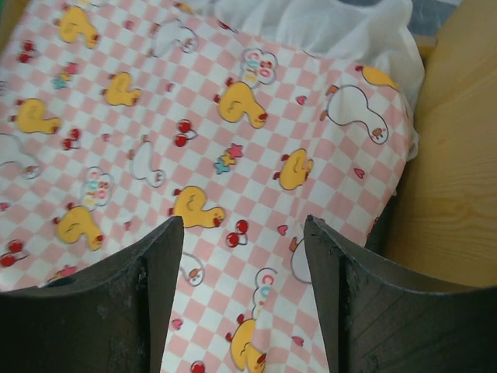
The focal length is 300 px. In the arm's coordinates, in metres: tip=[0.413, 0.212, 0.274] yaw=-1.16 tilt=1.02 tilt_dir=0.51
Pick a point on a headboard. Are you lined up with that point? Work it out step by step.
Headboard: at (458, 171)
Spot straight below the gripper: (264, 224)
Gap right in the picture ~ 0.132 m
Gap up in the picture ~ 0.033 m
Picture right, in the arm's axes = (cos(yaw), sin(yaw)) = (cos(-1.16), sin(-1.16)) = (0.399, -0.917)
Picture up, in the arm's axes = (-sin(yaw), cos(yaw)) = (0.917, 0.399)
Move = gap right * picture right + gap up * picture up = 0.132 * (0.399, -0.917) + 0.033 * (0.917, 0.399) = (0.083, -0.108) m
New position = tip + move = (0.413, 0.212) + (0.083, -0.108) = (0.496, 0.104) m
Distance to move = sqrt(0.083**2 + (-0.108)**2) = 0.136 m
Lined up (within 0.02 m)? 0.136 >= 0.02, so no
